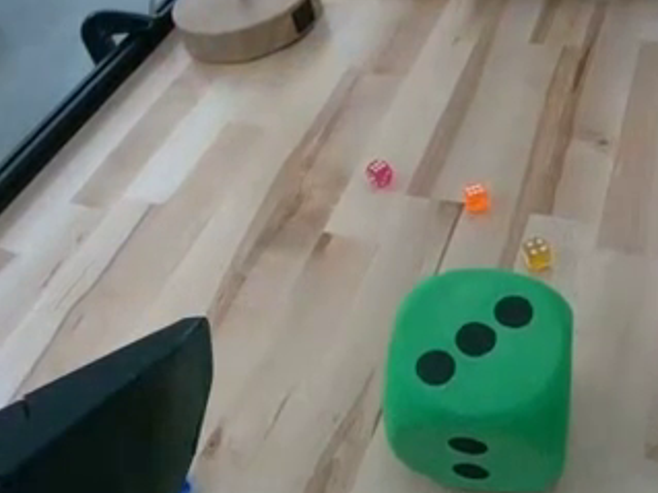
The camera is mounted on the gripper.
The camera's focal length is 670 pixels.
(1) What distance separates the spot at pixel (514, 174) from the camera? Use inches. Tell me briefly.
Solution: Somewhere near 17.6 inches.
(2) What distance separates the spot at pixel (417, 489) from the camera? Use inches. Tell me briefly.
Solution: Somewhere near 13.0 inches.
(3) What distance separates the spot at pixel (582, 153) from the camera? Use inches. Tell me briefly.
Solution: Somewhere near 17.5 inches.
